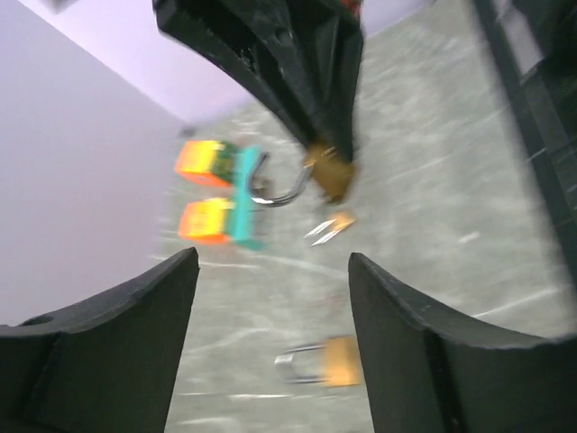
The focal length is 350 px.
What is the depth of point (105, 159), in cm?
74.6
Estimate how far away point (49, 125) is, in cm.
66.1
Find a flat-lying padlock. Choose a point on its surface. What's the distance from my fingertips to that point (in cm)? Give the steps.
Where the fingertips would meet: pixel (273, 260), depth ≈ 14.9 cm
Flat-lying padlock: pixel (320, 361), depth ≈ 46.5 cm
Forward = object depth - fingertip depth = 46.5 - 14.9 = 31.6 cm
Right of the fingertips ≈ 5.0 cm
Down from the fingertips ≈ 17.1 cm
Total distance = √(forward² + right² + down²) = √(31.6² + 5.0² + 17.1²) = 36.3 cm
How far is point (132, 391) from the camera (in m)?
0.09
